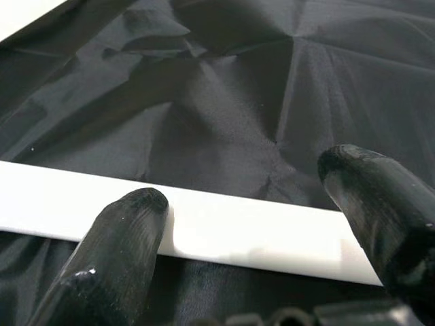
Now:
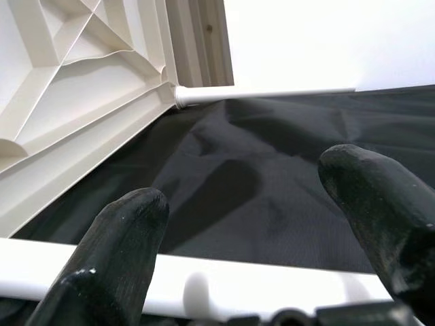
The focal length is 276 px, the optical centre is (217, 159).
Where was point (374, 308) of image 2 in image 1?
on the gripper
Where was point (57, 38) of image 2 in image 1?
out of view
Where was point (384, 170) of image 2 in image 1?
on the gripper
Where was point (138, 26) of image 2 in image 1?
out of view
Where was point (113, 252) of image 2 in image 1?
on the gripper
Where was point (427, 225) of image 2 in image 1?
on the gripper
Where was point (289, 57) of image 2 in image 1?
out of view
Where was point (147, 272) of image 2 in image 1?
on the gripper
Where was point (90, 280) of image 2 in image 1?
on the gripper
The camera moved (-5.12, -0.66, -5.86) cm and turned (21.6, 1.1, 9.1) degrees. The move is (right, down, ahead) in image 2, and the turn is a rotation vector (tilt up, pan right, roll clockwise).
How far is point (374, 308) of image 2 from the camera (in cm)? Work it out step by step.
Same point in image 1: it moves with the camera, so can't triangulate
Depth by eye ≈ 6.0 cm
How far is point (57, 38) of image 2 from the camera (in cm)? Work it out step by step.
Same point in image 1: out of view, so can't triangulate
Depth by eye ≈ 29.4 cm
